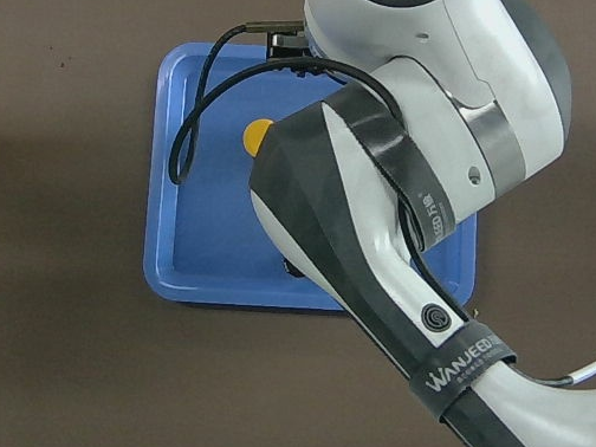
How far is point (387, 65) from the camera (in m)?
0.439
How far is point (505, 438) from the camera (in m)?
0.355
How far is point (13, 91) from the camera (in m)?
0.858
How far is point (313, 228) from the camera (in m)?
0.399
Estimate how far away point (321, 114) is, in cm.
42.8
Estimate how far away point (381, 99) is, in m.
0.417
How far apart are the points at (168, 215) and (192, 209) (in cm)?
2.7
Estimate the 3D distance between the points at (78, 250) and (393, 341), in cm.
54.6
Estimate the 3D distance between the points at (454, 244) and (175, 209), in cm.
28.9
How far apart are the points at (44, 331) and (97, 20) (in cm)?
33.2
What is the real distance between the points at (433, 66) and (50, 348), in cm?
60.4
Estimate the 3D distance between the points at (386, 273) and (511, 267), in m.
0.482
